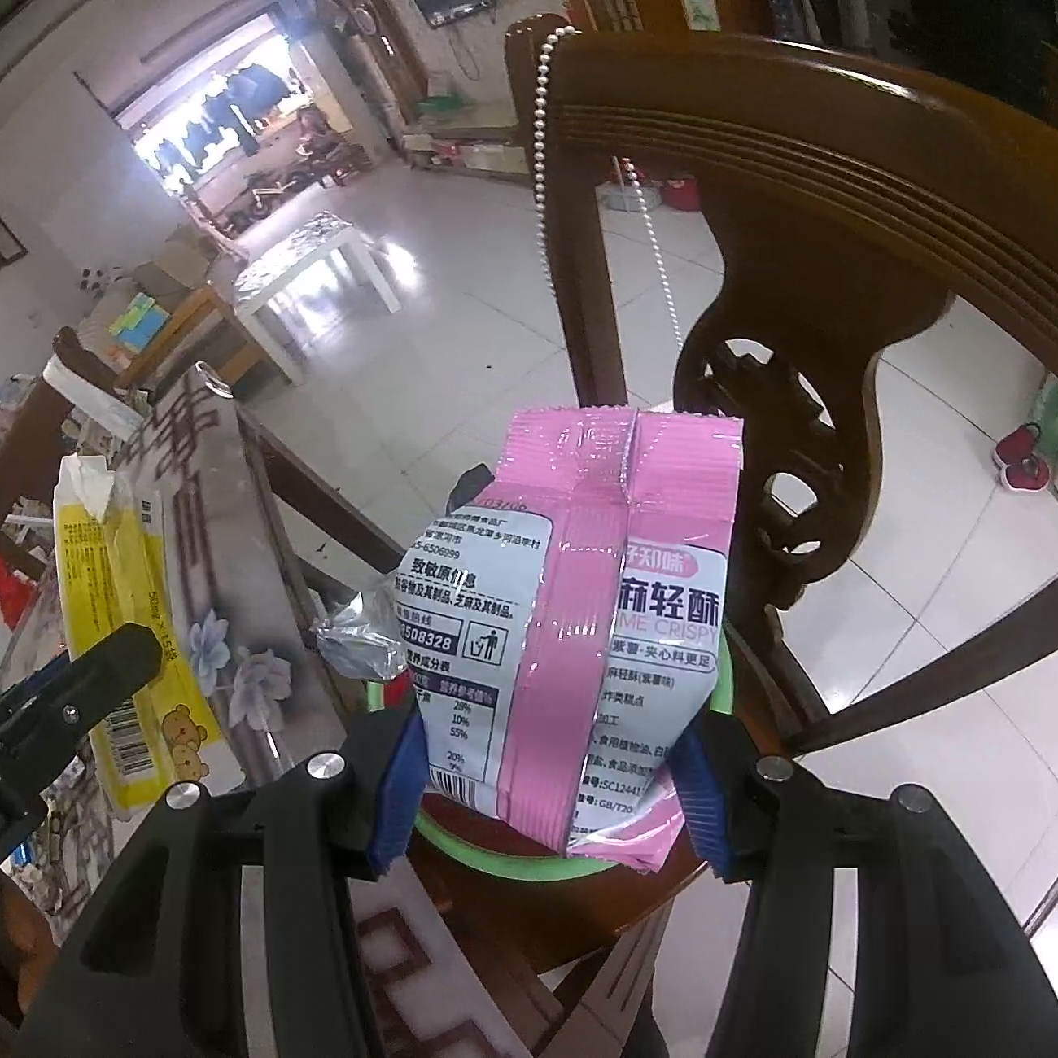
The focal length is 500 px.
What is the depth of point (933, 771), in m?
0.642
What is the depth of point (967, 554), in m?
0.786
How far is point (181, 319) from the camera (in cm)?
134.3
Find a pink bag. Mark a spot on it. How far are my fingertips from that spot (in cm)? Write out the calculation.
Where the fingertips would meet: at (550, 684), depth ≈ 12.9 cm
Pink bag: at (553, 703), depth ≈ 9.7 cm
Ahead = object depth - fingertip depth = 9.7 - 12.9 = -3.2 cm
Right of the fingertips ≈ 0.0 cm
Down from the fingertips ≈ -0.5 cm
Distance = √(ahead² + right² + down²) = √((-3.2)² + 0.0² + (-0.5)²) = 3.2 cm
